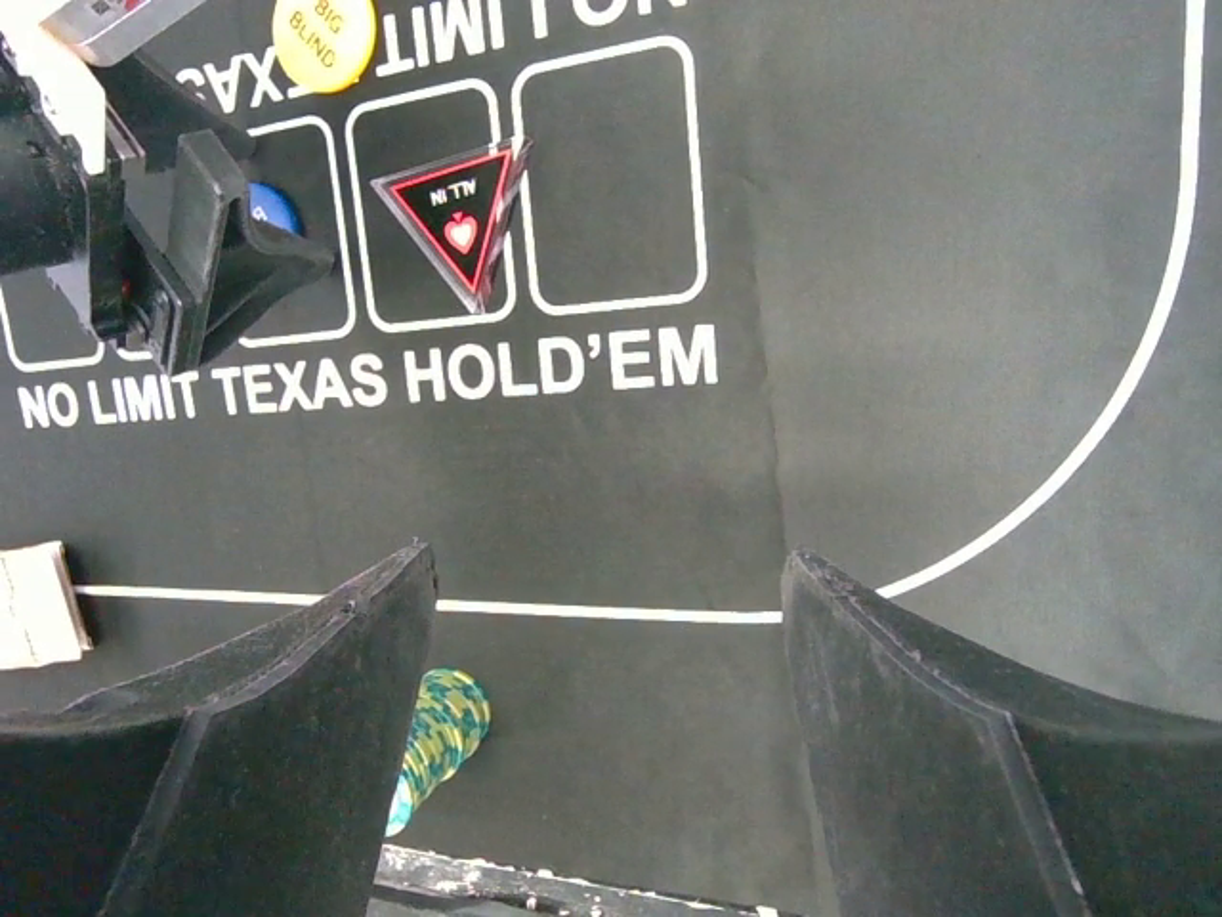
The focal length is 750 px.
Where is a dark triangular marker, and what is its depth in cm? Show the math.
Position in the image: (455, 201)
Opposite edges: (448, 159), (489, 299)
Apparent span = √((489 − 448)² + (299 − 159)²) = 146 px
Physical span ≈ 5.7 cm
Depth = focal length × physical span ÷ apparent span = 750 × 5.7 ÷ 146 = 29.3 cm
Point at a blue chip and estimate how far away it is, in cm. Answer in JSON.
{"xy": [270, 199], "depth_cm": 32.9}
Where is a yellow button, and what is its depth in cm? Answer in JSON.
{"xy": [325, 39], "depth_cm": 30.8}
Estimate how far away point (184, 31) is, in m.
0.333
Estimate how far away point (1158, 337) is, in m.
0.237
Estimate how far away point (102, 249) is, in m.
0.227
